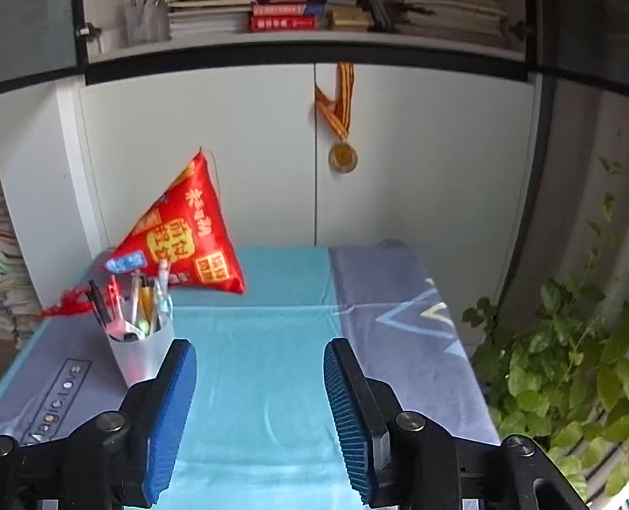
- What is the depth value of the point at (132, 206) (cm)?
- About 82.8 cm
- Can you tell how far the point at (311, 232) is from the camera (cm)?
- About 88.8 cm
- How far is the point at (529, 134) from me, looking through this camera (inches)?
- About 31.0 in
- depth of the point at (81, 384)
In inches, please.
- About 14.7 in
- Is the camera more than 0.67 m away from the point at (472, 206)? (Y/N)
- Y
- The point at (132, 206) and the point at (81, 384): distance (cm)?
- About 55.3 cm
